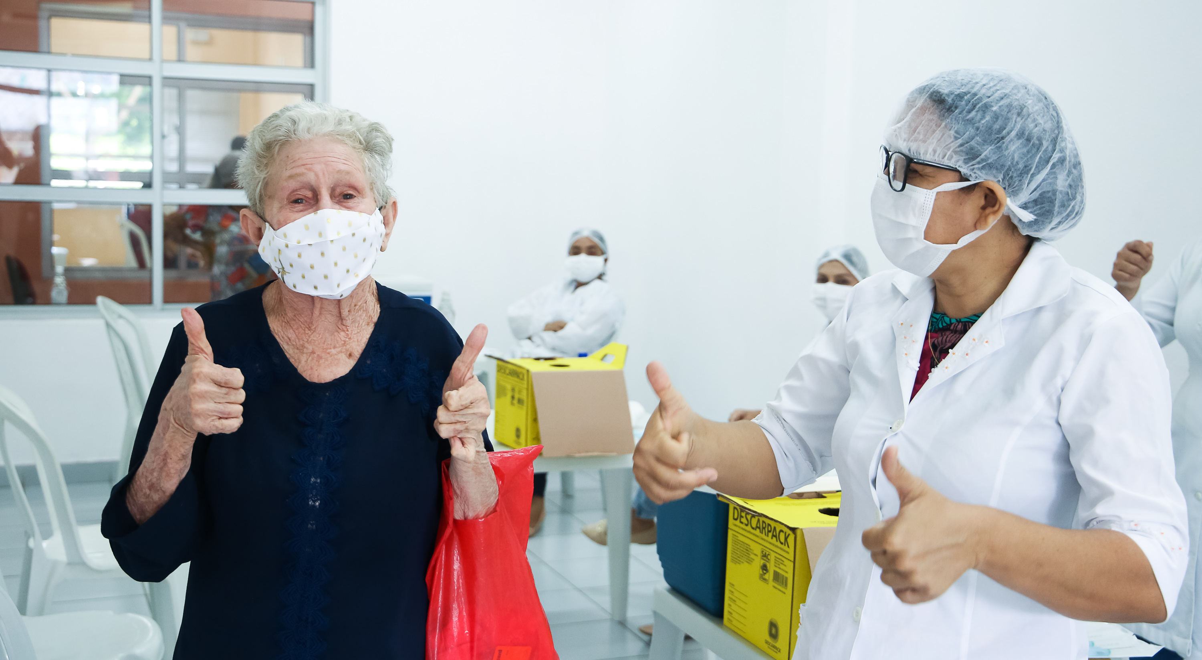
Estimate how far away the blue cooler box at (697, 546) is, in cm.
174.9
